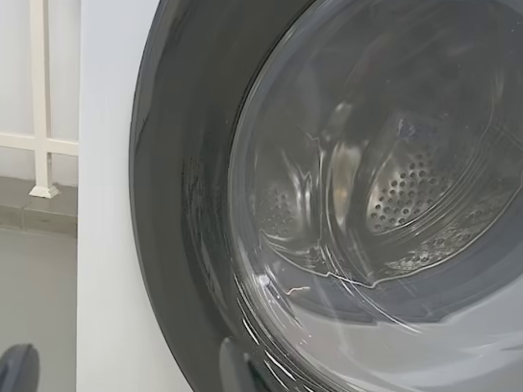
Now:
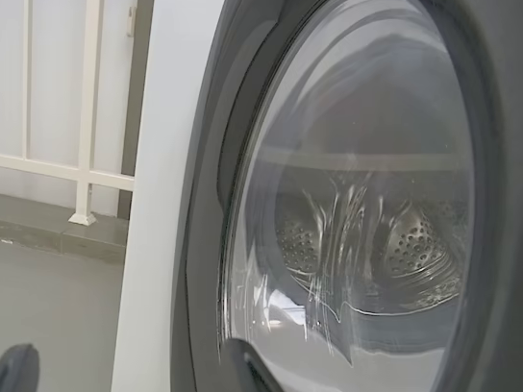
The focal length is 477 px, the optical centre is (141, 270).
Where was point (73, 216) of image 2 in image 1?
[34, 189]
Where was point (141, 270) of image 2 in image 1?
[97, 250]
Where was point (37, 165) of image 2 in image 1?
out of view
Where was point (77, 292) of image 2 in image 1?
[42, 272]
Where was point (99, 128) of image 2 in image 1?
[54, 92]
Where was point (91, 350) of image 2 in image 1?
[59, 334]
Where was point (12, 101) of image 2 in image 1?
out of view
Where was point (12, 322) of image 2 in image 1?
out of view
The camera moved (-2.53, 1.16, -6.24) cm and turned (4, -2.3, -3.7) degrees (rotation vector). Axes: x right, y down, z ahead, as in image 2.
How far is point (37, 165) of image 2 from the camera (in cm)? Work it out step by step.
In image 1: out of view, so can't triangulate
Estimated depth ~ 126.3 cm
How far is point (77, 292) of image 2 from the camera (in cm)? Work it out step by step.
In image 1: (42, 272)
Lens distortion: small
Corrected for the turn = (42, 272) rotated by (-4, 2.3, 3.7) degrees = (61, 299)
Disparity in x = 61 - 77 = -16 px
Pixels from centre = 61 - 141 = -80 px
Depth = (focal length * move right - pixels from centre * move ahead) / disparity = (477 * (-2.53) - (-80) * (-6.24)) / (-16) = (-1206.81 - 499.2) / (-16) = -1706.01 / (-16) = 106.6 cm
